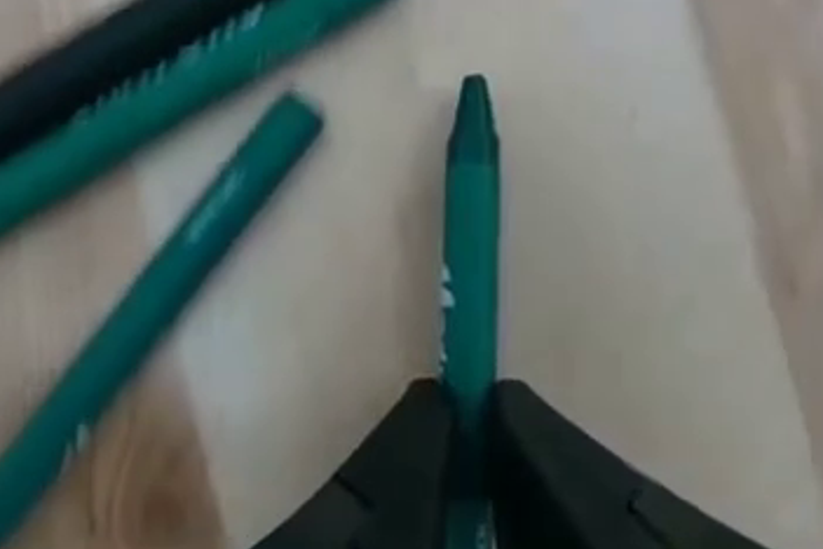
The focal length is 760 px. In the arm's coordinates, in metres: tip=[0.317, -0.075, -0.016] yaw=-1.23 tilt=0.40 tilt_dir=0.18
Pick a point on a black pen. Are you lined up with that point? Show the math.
Black pen: at (1, 120)
Going straight down, the gripper lands at: (474, 423)
Gap right in the picture ≈ -0.062 m
Gap up in the picture ≈ 0.040 m
Picture right, in the arm's axes = (cos(yaw), sin(yaw)) = (cos(-1.23), sin(-1.23)) = (0.334, -0.942)
Picture up, in the arm's axes = (-sin(yaw), cos(yaw)) = (0.942, 0.334)
Move = gap right · picture right + gap up · picture up = -0.062 · (0.334, -0.942) + 0.040 · (0.942, 0.334) = (0.017, 0.072) m
Goal = tip + move = (0.317, -0.075) + (0.017, 0.072) = (0.334, -0.003) m
Distance to move = √(0.017² + 0.072²) = 0.074 m
Lined up (within 0.02 m)? 0.074 ≥ 0.02, so no
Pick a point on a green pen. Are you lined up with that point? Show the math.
Green pen: at (467, 238)
Going straight down, the gripper lands at: (474, 423)
Gap right in the picture ≈ -0.003 m
Gap up in the picture ≈ 0.024 m
Picture right, in the arm's axes = (cos(yaw), sin(yaw)) = (cos(-1.23), sin(-1.23)) = (0.334, -0.942)
Picture up, in the arm's axes = (-sin(yaw), cos(yaw)) = (0.942, 0.334)
Move = gap right · picture right + gap up · picture up = -0.003 · (0.334, -0.942) + 0.024 · (0.942, 0.334) = (0.022, 0.011) m
Goal = tip + move = (0.317, -0.075) + (0.022, 0.011) = (0.339, -0.064) m
Distance to move = √(0.022² + 0.011²) = 0.025 m
Lined up (within 0.02 m)? 0.025 ≥ 0.02, so no
